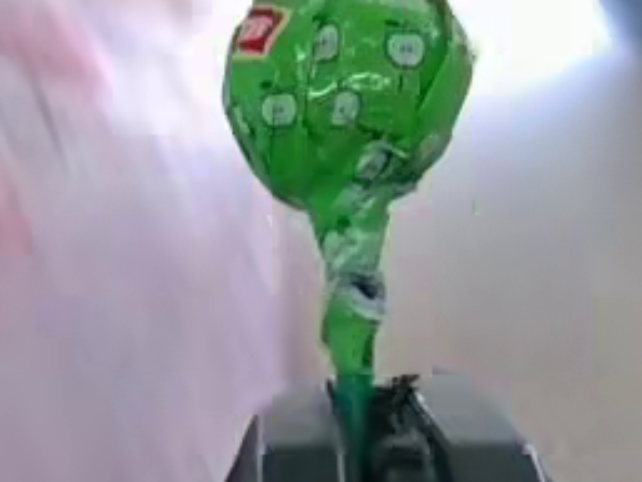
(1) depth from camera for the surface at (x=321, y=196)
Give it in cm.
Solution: Looks like 10.9 cm.
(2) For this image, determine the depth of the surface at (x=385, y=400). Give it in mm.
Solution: The surface at (x=385, y=400) sits about 90 mm away.
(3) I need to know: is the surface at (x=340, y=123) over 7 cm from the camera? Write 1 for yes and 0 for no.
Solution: 1
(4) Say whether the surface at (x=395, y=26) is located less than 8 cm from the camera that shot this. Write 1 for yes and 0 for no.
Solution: 0
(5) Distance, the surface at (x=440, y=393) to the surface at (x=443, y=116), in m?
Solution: Straight line: 0.035 m.
